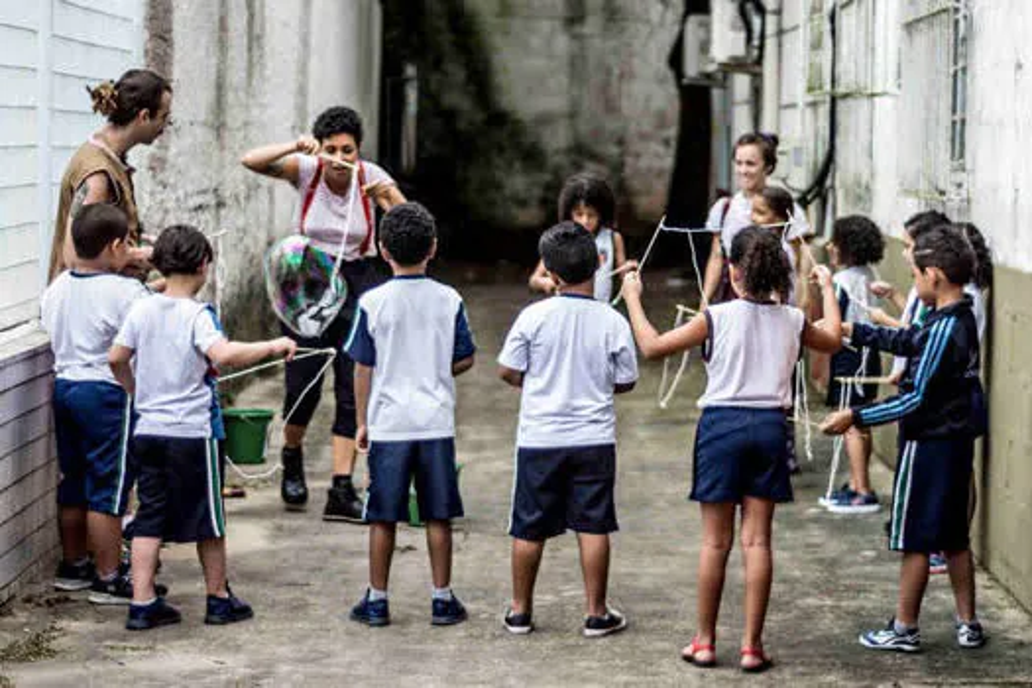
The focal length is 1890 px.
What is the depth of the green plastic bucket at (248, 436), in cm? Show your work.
Edges: (248, 407), (248, 465)
Actual size ≈ 27.5 cm
Size in the image = 465 - 407 = 58 px
Distance = focal length × actual size / size in the image = 1890 × 27.5 / 58 = 896.1 cm
